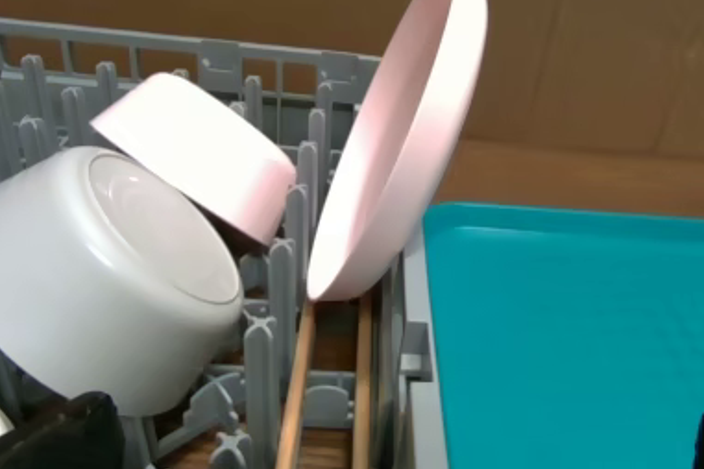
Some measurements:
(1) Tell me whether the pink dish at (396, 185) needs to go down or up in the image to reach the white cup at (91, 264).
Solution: down
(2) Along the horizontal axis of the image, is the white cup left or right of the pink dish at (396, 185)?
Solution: left
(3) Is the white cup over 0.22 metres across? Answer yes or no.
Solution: no
